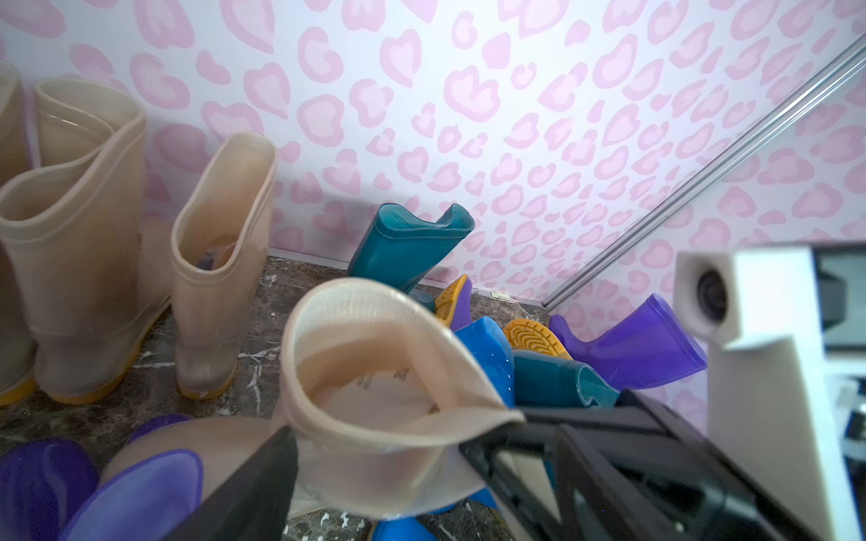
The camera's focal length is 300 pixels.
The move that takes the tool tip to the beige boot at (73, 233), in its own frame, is 0.213 meters to the left, 0.023 meters up and 0.112 meters forward.
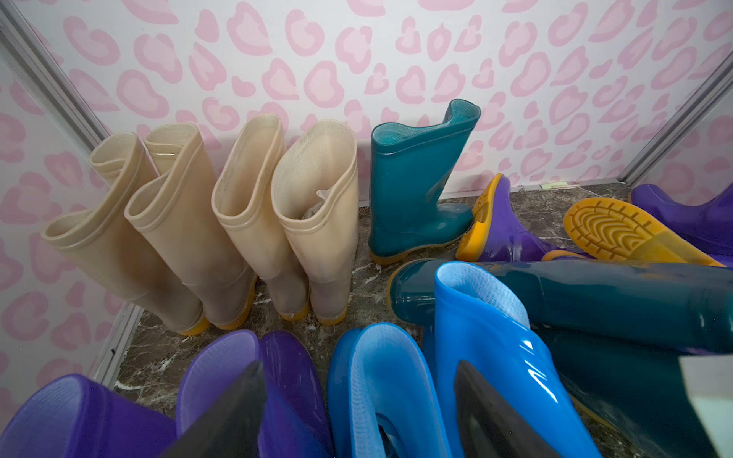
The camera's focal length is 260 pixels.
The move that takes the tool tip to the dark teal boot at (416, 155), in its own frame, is 0.073 meters to the right, 0.020 meters up and 0.263 meters forward.
